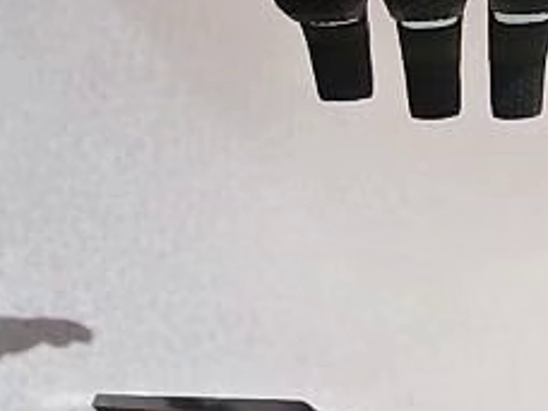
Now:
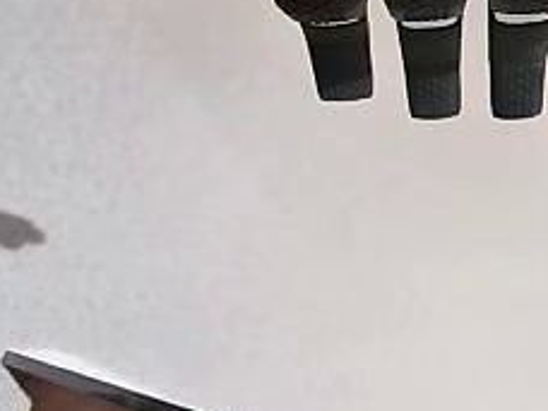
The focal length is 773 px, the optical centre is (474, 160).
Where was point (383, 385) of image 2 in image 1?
[455, 403]
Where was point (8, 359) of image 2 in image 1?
[99, 401]
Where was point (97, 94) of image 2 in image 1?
[153, 150]
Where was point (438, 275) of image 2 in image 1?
[495, 291]
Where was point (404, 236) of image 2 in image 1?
[457, 257]
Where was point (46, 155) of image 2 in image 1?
[113, 210]
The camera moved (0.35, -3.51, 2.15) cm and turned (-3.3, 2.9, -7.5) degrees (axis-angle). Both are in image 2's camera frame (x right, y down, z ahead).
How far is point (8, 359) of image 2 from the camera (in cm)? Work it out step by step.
Same point in image 1: (99, 401)
Lens distortion: small
Corrected for the turn = (99, 401) rotated by (3.3, -2.9, 7.5) degrees = (29, 305)
Parallax in y = 305 - 359 = -54 px
Pixels from centre = 305 - 160 = 145 px
Depth = (focal length · move down - pixels from centre · move ahead) / parallax = (773 · (-3.51) - 145 · 2.15) / (-54) = (-2713.23 - 311.75) / (-54) = -3024.98 / (-54) = 56.0 cm
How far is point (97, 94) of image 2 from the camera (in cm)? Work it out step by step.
Same point in image 1: (153, 150)
Lens distortion: small
Corrected for the turn = (153, 150) rotated by (3.3, -2.9, 7.5) degrees = (112, 59)
Parallax in y = 59 - 94 = -35 px
Pixels from centre = 59 - 160 = -101 px
Depth = (focal length · move down - pixels from centre · move ahead) / parallax = (773 · (-3.51) - (-101) · 2.15) / (-35) = (-2713.23 - (-217.15)) / (-35) = -2496.08 / (-35) = 71.3 cm
